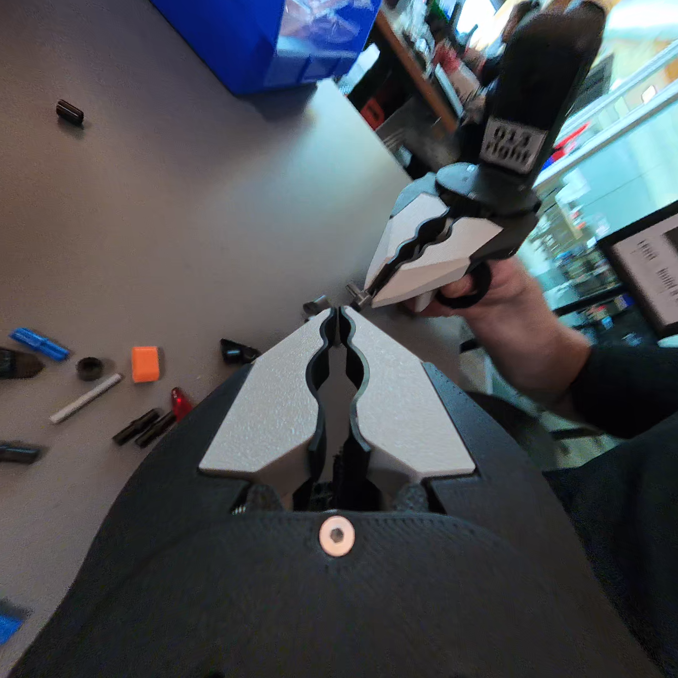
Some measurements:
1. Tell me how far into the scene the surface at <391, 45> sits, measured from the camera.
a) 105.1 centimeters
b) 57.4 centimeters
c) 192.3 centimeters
a
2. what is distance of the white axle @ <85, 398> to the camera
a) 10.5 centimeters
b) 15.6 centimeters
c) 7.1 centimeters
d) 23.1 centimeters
a
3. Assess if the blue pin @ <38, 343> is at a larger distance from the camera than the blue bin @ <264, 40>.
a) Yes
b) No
b
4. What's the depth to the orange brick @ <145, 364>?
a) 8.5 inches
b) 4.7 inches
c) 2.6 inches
b
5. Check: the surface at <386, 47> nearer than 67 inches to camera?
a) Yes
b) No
a
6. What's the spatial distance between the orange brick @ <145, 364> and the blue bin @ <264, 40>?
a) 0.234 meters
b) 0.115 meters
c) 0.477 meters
a
